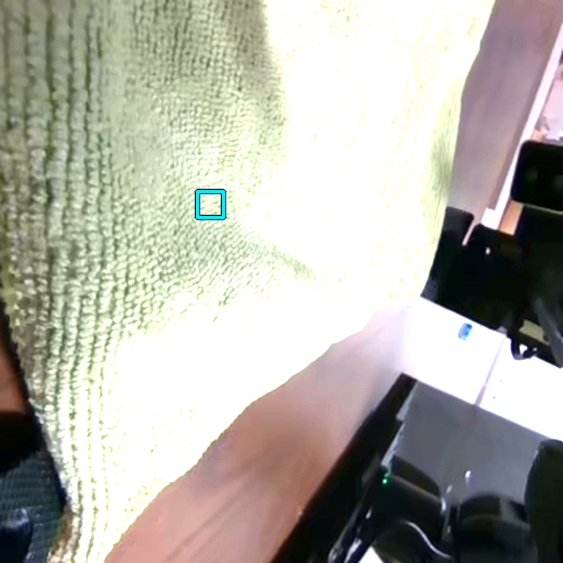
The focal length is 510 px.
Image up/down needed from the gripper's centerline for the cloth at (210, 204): up
